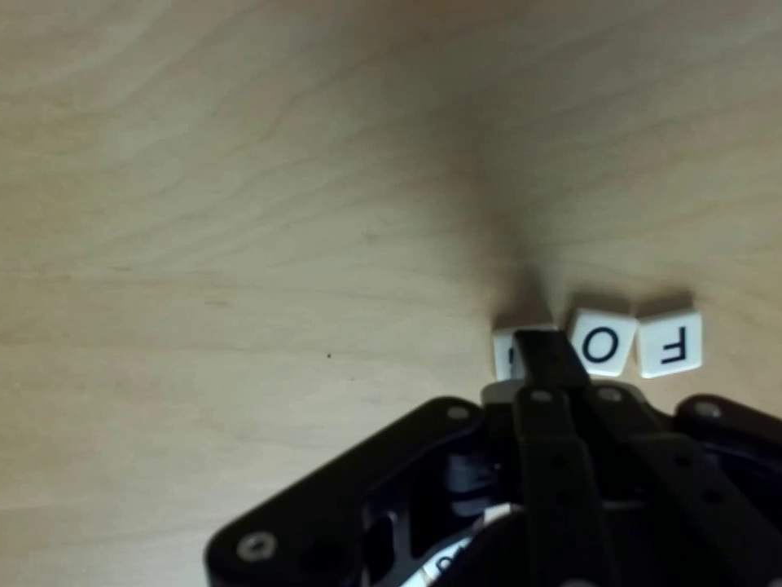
Jaw opening for the tile at pixel <669, 333>, in metres? A rough figure will do. Number only.
0.02

Camera-to-tile at pixel <669, 333> range, in metres? A rough figure will do. Number only.
0.17

